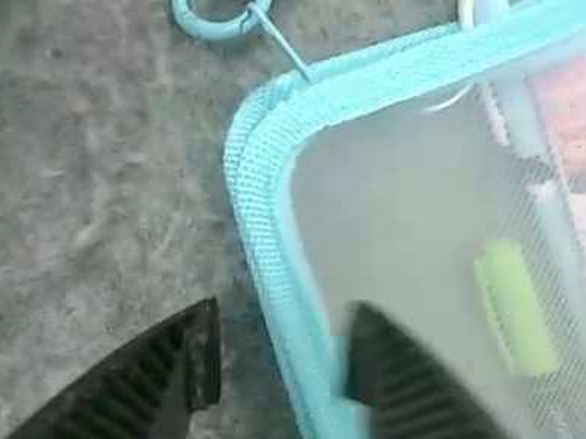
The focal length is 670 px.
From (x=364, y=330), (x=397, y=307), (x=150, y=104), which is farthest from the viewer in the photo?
(x=397, y=307)

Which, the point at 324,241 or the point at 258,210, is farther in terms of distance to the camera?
the point at 324,241

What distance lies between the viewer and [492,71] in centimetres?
19.7

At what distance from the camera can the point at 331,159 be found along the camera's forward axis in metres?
0.179

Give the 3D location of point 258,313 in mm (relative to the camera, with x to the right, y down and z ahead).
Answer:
(-9, 24, 169)

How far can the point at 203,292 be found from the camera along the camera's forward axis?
162 millimetres

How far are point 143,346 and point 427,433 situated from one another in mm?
48

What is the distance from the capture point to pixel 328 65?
0.174 metres

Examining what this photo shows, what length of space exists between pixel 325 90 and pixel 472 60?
0.039 meters

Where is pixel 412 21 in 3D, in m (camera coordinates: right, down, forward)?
(0.034, -0.056, 0.192)

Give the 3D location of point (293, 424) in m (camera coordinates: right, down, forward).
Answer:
(0.000, 0.052, 0.173)

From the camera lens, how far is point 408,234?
190mm

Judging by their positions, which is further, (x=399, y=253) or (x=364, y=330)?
(x=399, y=253)

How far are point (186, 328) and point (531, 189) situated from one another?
0.426 ft

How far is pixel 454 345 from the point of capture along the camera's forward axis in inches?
7.76

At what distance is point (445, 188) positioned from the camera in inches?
7.72

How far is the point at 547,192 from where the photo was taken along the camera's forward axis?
0.209 metres

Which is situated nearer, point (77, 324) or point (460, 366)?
point (77, 324)

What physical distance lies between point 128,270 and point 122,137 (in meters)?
0.031

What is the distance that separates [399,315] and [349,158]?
46mm

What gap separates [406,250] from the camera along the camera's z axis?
0.190m

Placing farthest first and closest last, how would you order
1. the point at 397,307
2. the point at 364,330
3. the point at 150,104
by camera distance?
the point at 397,307 → the point at 150,104 → the point at 364,330
